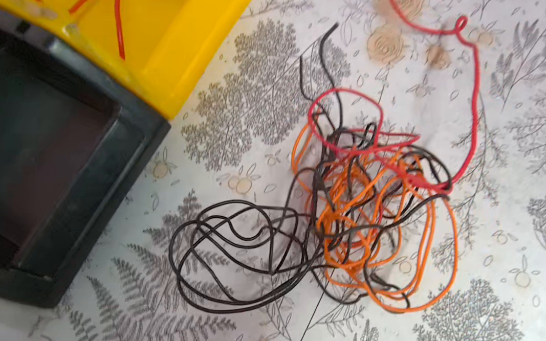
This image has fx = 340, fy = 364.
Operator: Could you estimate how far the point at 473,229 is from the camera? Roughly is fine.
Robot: 8 inches.
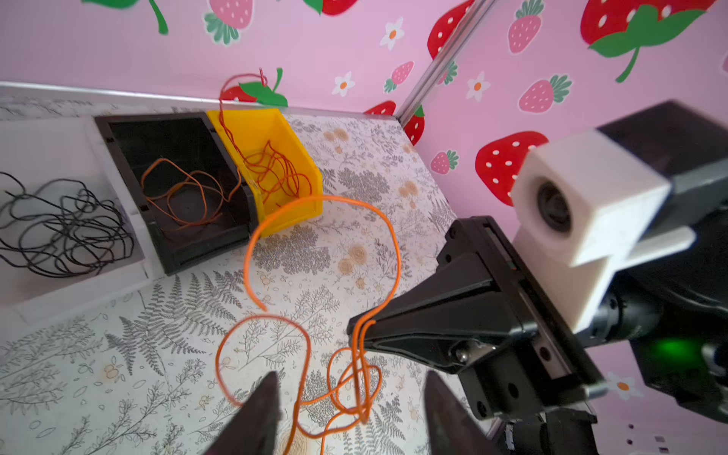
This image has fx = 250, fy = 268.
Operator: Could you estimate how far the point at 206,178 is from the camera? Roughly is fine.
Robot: 16 inches.
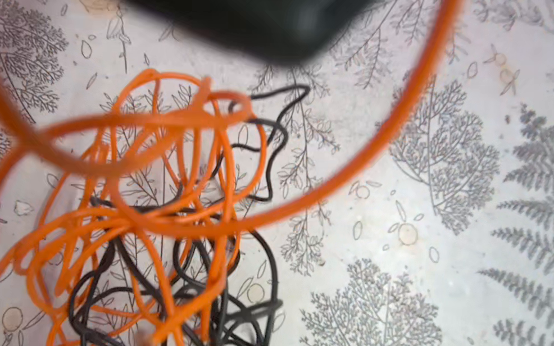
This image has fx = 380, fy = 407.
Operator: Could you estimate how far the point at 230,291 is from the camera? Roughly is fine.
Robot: 6 inches.
